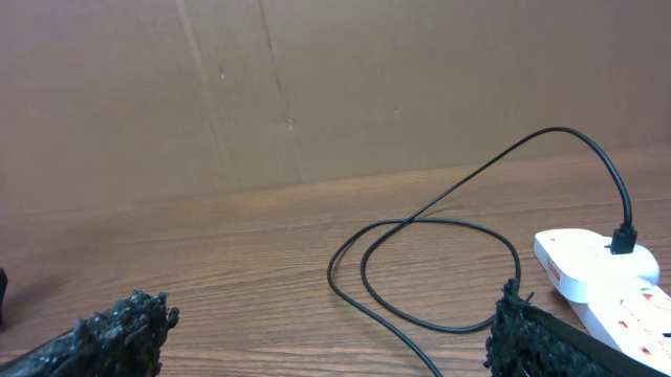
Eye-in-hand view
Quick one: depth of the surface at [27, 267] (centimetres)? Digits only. 56.2
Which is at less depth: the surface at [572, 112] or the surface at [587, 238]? surface at [587, 238]
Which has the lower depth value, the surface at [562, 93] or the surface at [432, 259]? surface at [432, 259]
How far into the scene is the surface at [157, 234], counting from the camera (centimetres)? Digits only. 58.6
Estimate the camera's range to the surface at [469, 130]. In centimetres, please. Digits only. 58.7
